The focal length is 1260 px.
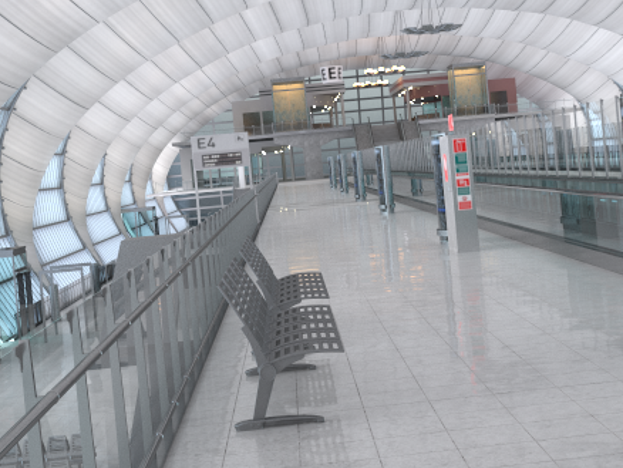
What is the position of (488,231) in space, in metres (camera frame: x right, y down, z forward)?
(3.33, -0.05, 23.61)

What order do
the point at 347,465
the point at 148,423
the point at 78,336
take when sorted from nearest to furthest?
the point at 78,336 → the point at 347,465 → the point at 148,423

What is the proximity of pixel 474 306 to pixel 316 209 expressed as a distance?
30246 millimetres

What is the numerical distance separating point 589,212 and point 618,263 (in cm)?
168

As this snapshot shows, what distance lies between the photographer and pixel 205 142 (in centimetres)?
3479

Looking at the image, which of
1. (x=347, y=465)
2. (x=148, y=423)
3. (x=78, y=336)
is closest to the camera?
(x=78, y=336)

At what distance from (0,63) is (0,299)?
11.1m

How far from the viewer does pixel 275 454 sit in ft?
23.0

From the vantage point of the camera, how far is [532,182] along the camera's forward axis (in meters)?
25.8

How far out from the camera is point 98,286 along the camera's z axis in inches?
2144

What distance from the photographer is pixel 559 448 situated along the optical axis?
647 cm

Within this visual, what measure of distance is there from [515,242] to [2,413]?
666 inches

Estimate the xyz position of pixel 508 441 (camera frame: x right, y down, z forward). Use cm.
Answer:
(105, 110, 674)

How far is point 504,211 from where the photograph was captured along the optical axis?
22.3m

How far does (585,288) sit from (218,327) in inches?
152

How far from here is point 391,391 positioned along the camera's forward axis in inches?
334

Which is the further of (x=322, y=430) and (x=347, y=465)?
(x=322, y=430)

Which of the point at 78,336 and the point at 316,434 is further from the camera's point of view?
the point at 316,434

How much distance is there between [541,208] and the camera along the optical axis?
62.2ft

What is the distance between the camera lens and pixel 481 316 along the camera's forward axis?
11806mm

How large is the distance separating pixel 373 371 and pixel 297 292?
6.12 feet

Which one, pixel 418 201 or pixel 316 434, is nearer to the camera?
pixel 316 434

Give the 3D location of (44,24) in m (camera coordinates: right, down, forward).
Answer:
(-10.10, -7.95, 48.19)
